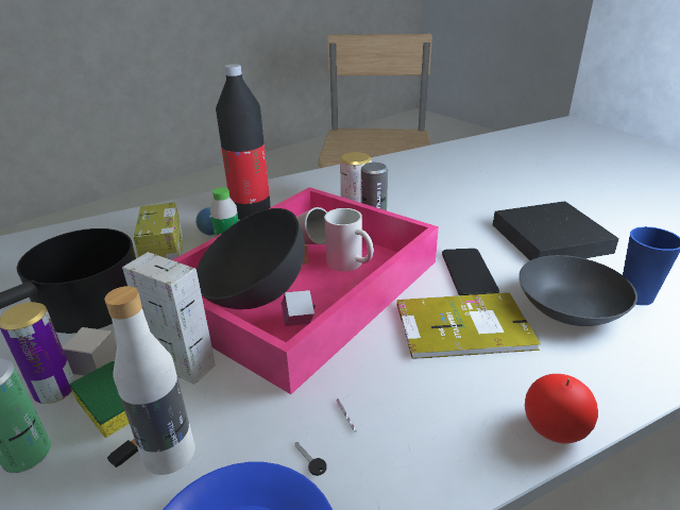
Is it more than 42 cm from the camera to the can at pixel (374, 185)?
Options: Yes | No
Yes

Please tell me the depth of the surface at (63, 121) as seen from the camera.
Options: 154.6 cm | 684.9 cm | 253.9 cm | 417.0 cm
253.9 cm

How far is the cube at pixel (89, 350) from me, looking through this camera?
Options: 70.0 cm | 120.6 cm
70.0 cm

Depth to the surface at (69, 391), please.
Options: 36.7 cm | 69.0 cm | 129.9 cm | 244.4 cm
69.0 cm

Is the surface at (499, 492) nearer than 100 cm to the camera or not?
Options: No | Yes
Yes

Which one is deeper in the image, the key at pixel (313, 463) or the surface at (115, 274)?
Options: the surface at (115, 274) | the key at pixel (313, 463)
the surface at (115, 274)

Need depth of the surface at (98, 256) from the camera.
Options: 92.0 cm | 151.5 cm
92.0 cm

Estimate how far from the lens the surface at (49, 381) is.
Options: 167.6 cm | 105.3 cm | 66.2 cm | 41.6 cm
66.2 cm

